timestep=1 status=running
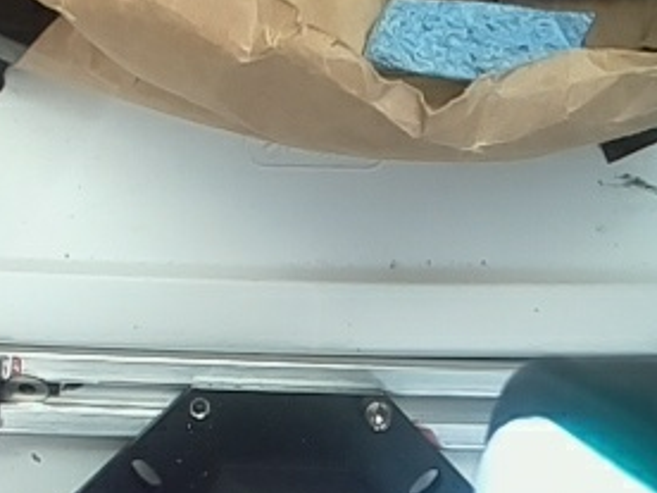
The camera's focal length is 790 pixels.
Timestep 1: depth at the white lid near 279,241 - 28.0 centimeters.
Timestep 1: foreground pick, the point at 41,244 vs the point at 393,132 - The point at 393,132.
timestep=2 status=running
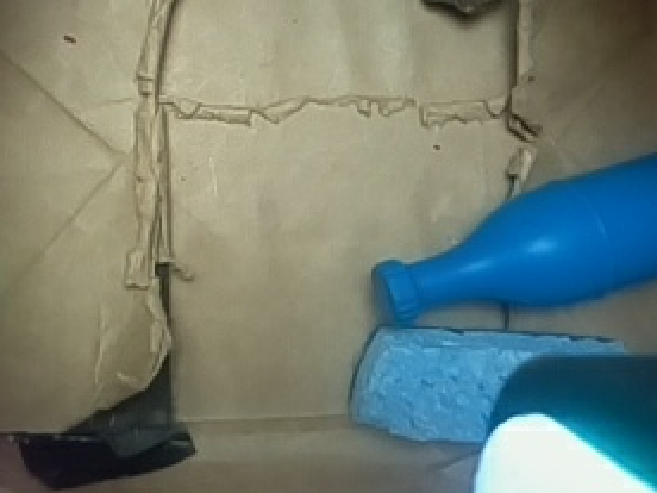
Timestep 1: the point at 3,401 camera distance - 26.9 centimeters.
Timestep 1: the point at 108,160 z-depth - 27.0 centimeters.
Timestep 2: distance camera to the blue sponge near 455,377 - 22.1 centimeters.
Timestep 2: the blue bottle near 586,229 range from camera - 21.9 centimeters.
